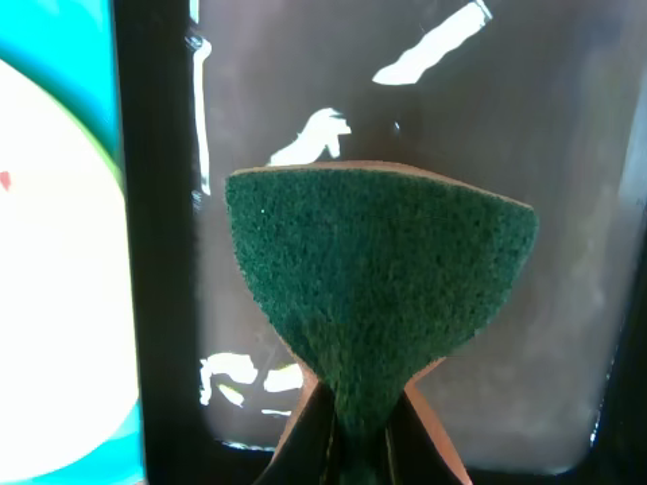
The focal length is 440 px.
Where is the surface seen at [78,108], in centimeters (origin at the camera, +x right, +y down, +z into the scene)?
(-8.8, -4.9, 16.4)

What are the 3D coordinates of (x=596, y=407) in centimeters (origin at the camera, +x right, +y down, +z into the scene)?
(11.7, 7.1, 17.7)

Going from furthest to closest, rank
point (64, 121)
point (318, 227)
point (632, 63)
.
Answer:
point (64, 121)
point (632, 63)
point (318, 227)

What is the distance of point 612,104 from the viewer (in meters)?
0.144

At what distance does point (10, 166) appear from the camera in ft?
0.570

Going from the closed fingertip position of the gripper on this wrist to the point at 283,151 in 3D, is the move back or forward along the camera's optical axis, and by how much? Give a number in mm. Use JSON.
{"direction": "forward", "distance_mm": 68}

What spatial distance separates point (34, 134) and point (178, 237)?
0.065m

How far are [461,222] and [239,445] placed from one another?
6.69 inches

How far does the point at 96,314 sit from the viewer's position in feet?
0.616

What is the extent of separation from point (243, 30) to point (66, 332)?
14.3 centimetres

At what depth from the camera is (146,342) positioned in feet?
0.511

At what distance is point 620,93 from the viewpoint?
0.143 meters

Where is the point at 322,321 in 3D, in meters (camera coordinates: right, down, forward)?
(0.000, 0.014, 0.077)

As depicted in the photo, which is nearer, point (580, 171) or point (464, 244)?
point (464, 244)

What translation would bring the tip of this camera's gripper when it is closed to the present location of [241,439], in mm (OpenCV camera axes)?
(-44, 55, 107)

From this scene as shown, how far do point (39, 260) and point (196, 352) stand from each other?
0.072 meters

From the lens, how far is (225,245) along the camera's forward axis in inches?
6.92

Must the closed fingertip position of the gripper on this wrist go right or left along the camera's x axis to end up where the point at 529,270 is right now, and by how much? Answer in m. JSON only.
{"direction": "right", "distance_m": 0.073}

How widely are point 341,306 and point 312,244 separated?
12 mm

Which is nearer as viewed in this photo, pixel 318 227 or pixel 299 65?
pixel 318 227

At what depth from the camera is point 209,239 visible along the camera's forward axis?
0.176 m

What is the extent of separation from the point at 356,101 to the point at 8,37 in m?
0.124

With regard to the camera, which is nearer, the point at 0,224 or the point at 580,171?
the point at 580,171

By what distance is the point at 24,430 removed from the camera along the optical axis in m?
0.207

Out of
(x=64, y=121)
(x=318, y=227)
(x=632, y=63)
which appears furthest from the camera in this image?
(x=64, y=121)

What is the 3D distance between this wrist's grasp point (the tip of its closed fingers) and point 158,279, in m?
0.093

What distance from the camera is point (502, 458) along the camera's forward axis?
19.0cm
